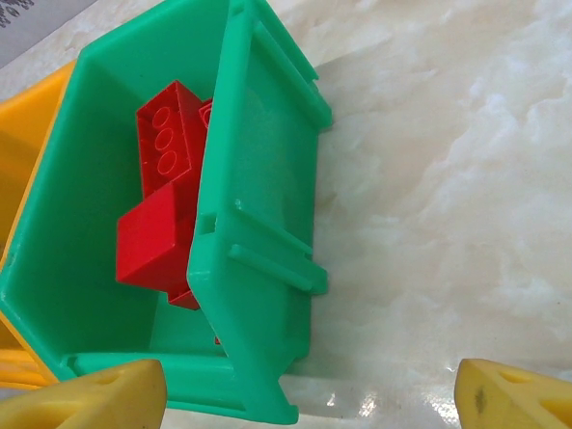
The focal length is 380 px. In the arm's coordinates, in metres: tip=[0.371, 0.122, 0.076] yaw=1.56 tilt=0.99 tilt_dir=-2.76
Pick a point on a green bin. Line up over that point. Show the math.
Green bin: pixel (260, 193)
Spot straight below the gripper: (397, 388)
Gap right in the image ≈ -0.026 m
Gap up in the image ≈ 0.066 m
Image right, in the arm's axes = (cos(yaw), sin(yaw)) = (cos(1.56), sin(1.56)) = (0.011, 1.000)
Image up, in the arm's axes = (-sin(yaw), cos(yaw)) = (-1.000, 0.011)
Move = gap right × image right + gap up × image up = -0.026 × (0.011, 1.000) + 0.066 × (-1.000, 0.011) = (-0.066, -0.025) m
Goal = tip + move = (0.371, 0.122) + (-0.066, -0.025) = (0.305, 0.097) m
Distance to move = √((-0.066)² + (-0.025)²) = 0.071 m
Lined up already (within 0.02 m)? 0.071 ≥ 0.02, so no
